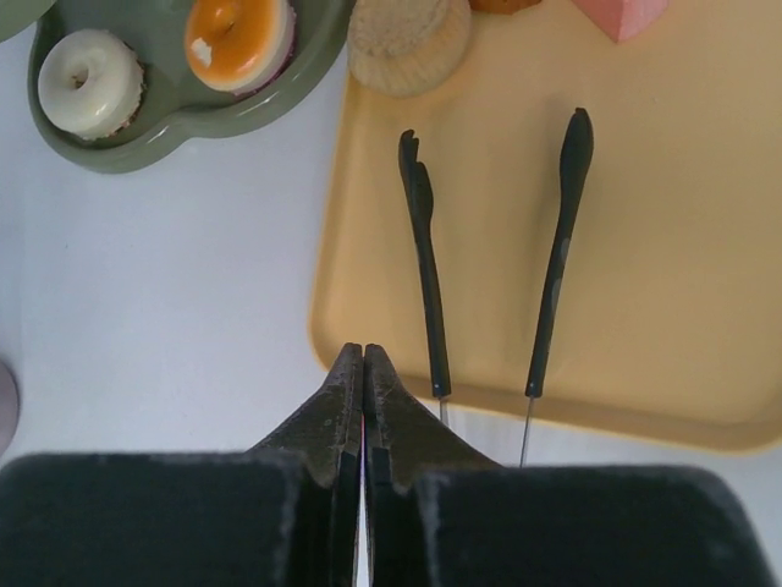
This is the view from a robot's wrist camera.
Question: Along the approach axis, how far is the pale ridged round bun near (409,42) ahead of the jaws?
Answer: 16.9 cm

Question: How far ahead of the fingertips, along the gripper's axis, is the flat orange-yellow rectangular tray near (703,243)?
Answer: 7.9 cm

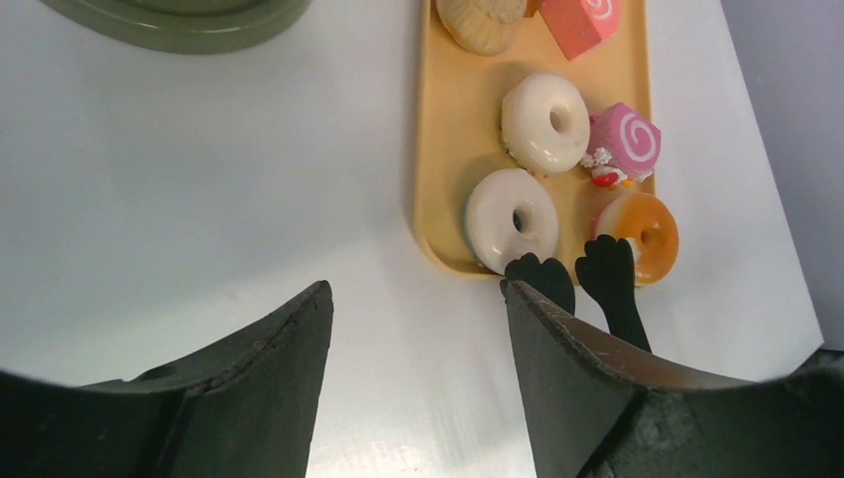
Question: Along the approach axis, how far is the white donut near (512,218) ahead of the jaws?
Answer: 10.0 cm

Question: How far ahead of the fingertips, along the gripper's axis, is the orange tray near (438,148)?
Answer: 14.1 cm

